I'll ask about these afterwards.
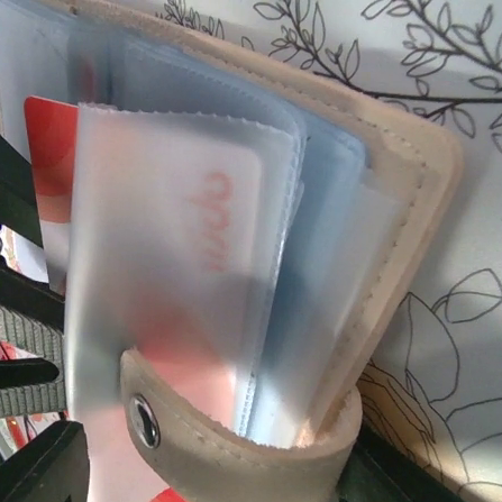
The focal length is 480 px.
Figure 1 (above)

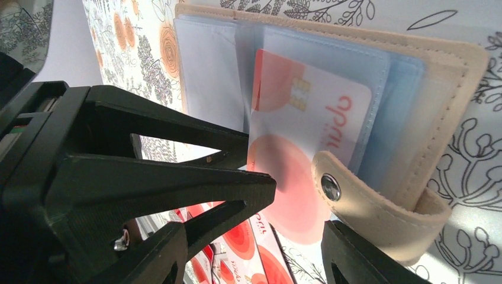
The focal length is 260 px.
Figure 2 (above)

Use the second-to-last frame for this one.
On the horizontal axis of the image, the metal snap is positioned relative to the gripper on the left.
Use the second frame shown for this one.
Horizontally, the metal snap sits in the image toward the right.
